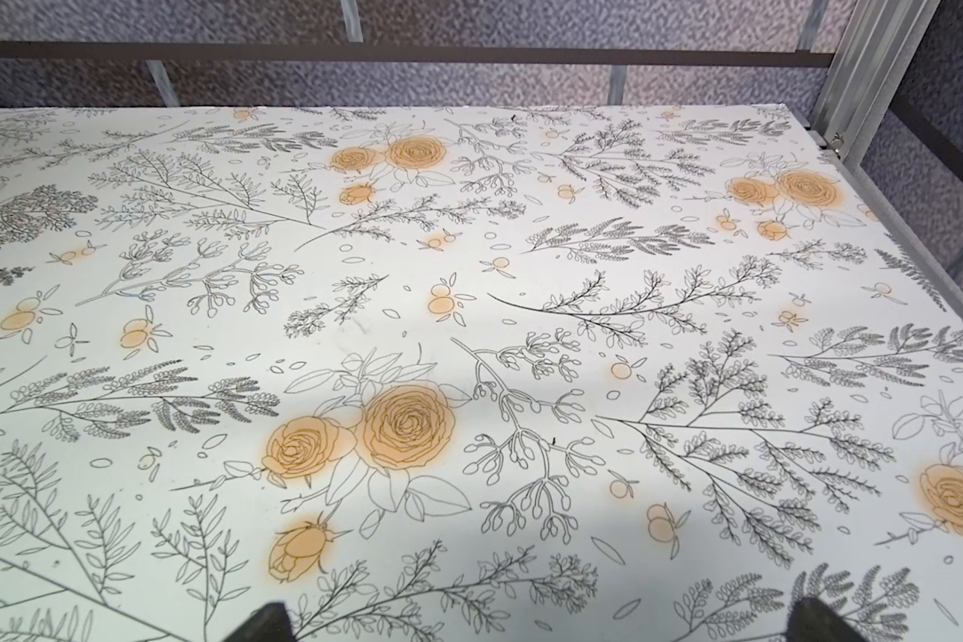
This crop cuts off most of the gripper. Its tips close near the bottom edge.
Measured sideways from the fingers, the position of the table cover at [525, 387] is 0.6 cm to the left.
Ignoring sideways offset, the table cover at [525, 387] is ahead of the fingertips along the gripper's axis by 12.7 cm.
